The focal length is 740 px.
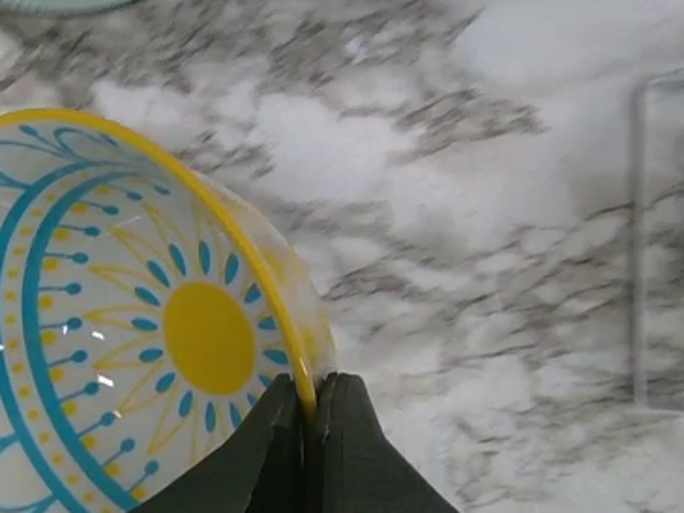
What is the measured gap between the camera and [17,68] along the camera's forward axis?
255mm

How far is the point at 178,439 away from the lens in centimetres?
19.1

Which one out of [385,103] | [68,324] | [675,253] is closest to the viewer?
[68,324]

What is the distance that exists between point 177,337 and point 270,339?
2.7 centimetres

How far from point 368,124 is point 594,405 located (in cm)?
17.6

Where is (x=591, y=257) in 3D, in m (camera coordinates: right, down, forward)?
(0.115, 0.001, 0.338)

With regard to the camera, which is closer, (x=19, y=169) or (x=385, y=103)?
(x=19, y=169)

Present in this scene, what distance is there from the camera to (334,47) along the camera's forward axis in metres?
0.289

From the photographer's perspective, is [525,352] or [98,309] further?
[525,352]

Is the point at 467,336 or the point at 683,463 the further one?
the point at 683,463

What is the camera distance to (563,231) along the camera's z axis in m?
0.332

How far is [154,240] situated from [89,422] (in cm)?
5.2

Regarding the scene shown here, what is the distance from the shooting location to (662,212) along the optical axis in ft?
1.142

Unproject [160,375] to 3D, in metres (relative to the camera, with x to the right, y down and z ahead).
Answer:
(-0.047, 0.031, 0.190)

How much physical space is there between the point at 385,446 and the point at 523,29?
25.4 cm

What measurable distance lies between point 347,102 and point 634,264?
0.526ft

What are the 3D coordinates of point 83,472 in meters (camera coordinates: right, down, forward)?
(-0.067, 0.056, 0.186)

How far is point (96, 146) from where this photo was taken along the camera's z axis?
149 mm

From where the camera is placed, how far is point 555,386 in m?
0.341

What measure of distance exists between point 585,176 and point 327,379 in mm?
231

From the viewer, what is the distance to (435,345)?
31.8 cm

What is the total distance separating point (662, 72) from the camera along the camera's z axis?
33.8 centimetres

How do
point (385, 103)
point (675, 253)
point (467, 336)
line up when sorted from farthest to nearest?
point (675, 253), point (467, 336), point (385, 103)
